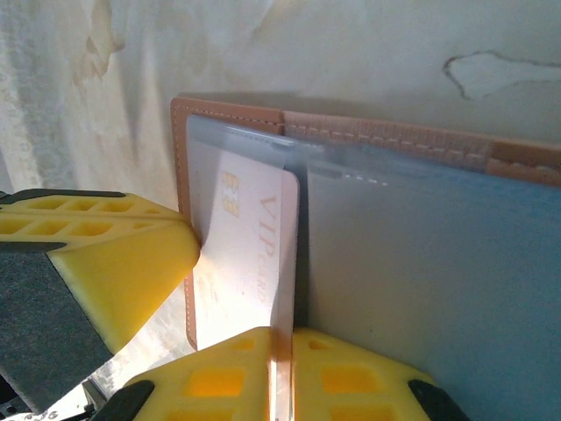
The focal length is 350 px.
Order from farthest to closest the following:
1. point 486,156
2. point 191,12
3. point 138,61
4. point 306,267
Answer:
point 138,61
point 191,12
point 306,267
point 486,156

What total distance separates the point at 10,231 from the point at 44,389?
1.86 inches

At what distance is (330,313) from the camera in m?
0.080

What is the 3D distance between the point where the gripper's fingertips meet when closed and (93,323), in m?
0.053

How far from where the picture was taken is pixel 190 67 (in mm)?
109

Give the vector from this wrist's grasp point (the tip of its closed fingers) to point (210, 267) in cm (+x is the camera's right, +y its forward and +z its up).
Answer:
(-2.4, 2.2, 1.7)

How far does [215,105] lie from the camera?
0.101 metres

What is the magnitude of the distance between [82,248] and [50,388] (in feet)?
0.148

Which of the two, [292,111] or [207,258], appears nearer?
[292,111]

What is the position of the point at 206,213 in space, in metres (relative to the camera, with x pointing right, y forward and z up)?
(-0.024, 0.110, 0.000)

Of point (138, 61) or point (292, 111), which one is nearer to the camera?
point (292, 111)

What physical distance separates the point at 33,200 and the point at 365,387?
4.81 inches

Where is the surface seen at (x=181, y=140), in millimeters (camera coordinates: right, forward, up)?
(-34, 117, 25)

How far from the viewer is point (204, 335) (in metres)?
0.136

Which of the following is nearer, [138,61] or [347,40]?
[347,40]

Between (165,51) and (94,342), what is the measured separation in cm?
9.5

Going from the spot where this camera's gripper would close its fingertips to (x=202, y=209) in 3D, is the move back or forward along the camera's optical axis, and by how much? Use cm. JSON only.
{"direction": "forward", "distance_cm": 1.8}

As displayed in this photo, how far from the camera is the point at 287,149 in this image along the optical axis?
77 millimetres

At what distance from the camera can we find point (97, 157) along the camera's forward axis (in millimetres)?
198

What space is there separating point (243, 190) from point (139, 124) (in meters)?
0.082

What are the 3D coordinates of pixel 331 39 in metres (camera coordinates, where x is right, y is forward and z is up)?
(0.011, 0.071, 0.036)

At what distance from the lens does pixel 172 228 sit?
108 mm

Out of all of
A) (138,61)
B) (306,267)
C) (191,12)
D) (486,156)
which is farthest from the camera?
(138,61)

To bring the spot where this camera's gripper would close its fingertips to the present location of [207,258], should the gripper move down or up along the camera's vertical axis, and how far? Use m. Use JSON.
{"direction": "up", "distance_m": 0.020}

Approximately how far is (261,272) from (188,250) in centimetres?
3.3

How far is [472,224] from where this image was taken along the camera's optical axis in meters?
0.054

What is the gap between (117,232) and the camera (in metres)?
0.099
